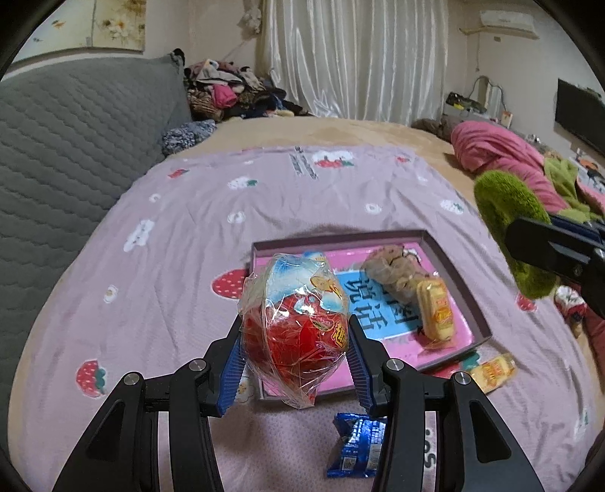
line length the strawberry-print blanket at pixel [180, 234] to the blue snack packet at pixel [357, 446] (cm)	42
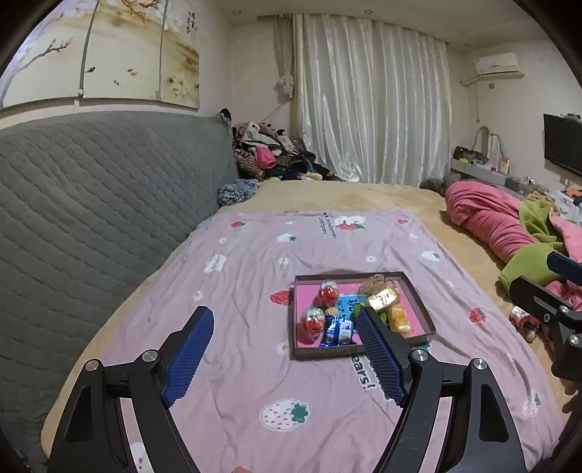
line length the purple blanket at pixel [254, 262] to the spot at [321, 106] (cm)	230
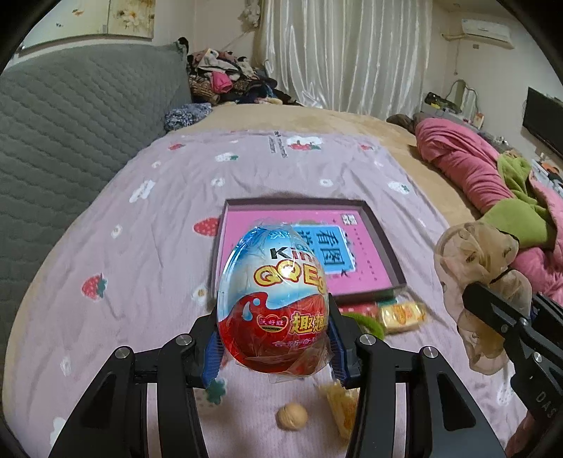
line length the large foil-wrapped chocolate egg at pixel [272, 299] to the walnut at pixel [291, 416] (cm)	20
